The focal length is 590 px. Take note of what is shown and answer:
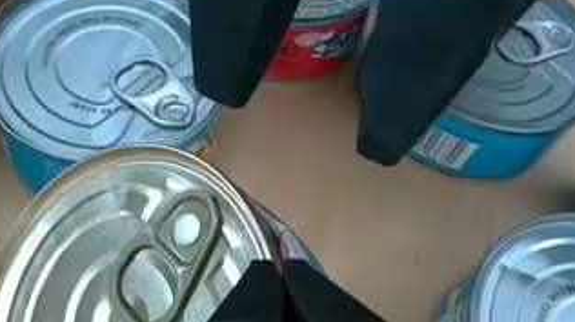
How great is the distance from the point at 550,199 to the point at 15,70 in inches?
7.91

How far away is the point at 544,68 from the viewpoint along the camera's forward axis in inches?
9.23

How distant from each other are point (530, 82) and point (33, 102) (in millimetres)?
176

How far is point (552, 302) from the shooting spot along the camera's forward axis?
0.180m

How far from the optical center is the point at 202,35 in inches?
4.29

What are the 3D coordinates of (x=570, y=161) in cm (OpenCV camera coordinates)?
(11.2, 0.0, 25.1)

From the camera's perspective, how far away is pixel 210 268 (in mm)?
124

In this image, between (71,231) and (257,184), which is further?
(257,184)

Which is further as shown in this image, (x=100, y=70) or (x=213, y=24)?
(x=100, y=70)

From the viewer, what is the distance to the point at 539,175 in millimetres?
244

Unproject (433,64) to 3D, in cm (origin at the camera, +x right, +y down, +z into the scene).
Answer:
(3.7, -2.5, 16.0)

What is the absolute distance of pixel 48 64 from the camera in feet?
0.629

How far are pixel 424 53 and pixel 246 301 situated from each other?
9.8 centimetres

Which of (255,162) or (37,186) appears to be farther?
(255,162)

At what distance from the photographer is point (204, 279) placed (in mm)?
124

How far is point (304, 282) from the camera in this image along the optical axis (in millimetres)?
96

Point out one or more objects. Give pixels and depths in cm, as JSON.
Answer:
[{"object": "upright silver-lid tin", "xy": [117, 286], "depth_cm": 12.6}]

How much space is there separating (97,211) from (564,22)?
20.1 centimetres
